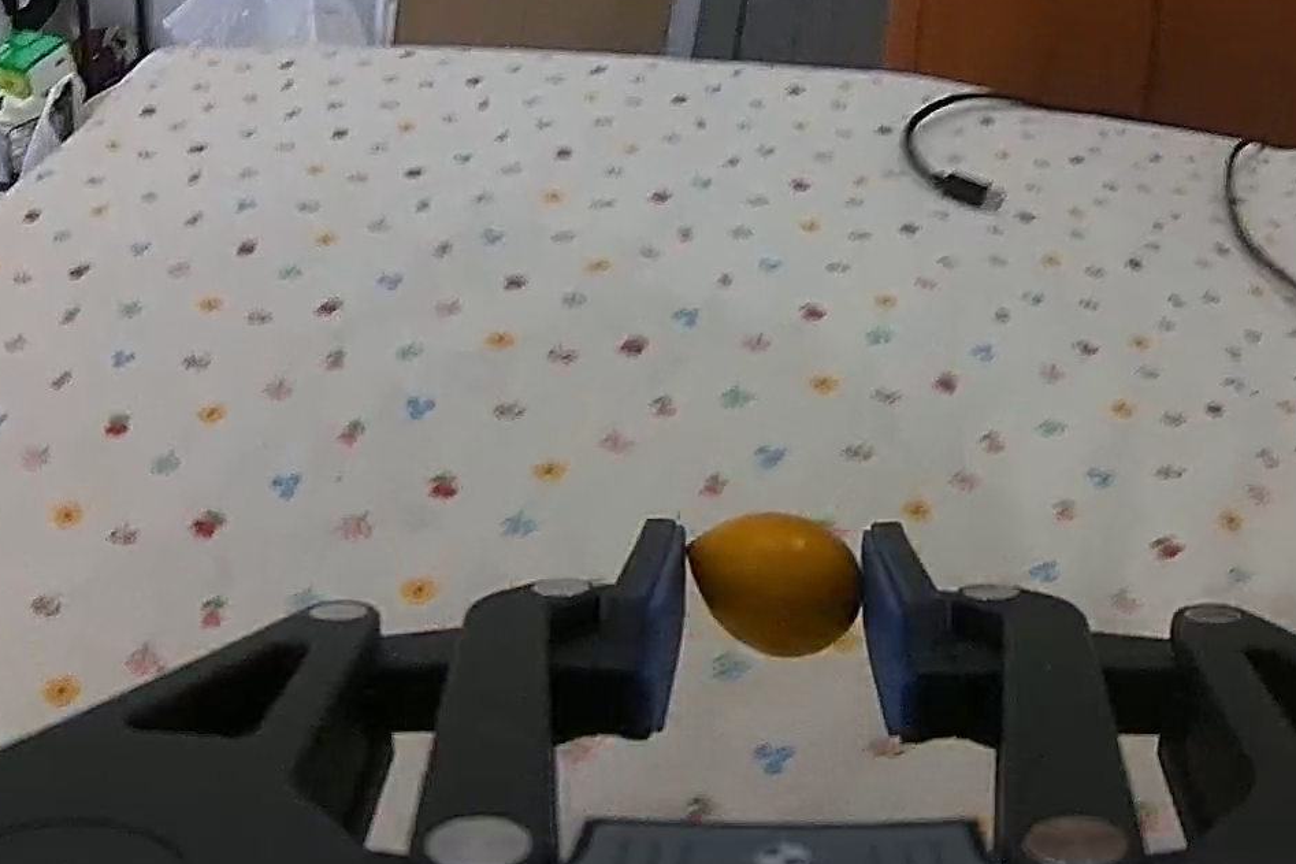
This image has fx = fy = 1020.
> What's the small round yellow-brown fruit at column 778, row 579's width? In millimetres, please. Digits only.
20
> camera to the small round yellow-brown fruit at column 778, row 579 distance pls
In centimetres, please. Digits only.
13.6
